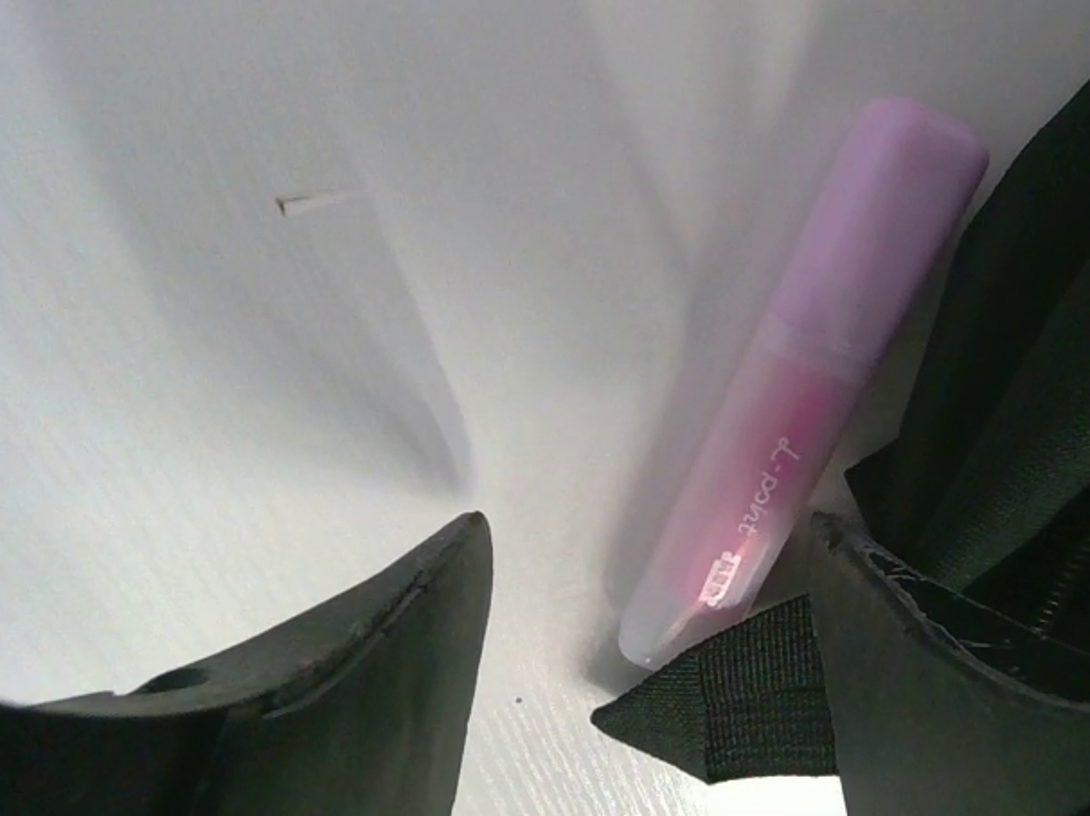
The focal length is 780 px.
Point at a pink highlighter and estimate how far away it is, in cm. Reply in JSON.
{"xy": [909, 166], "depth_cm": 12.5}
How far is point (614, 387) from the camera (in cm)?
14.8
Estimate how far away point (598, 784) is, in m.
0.186
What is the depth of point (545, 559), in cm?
16.1
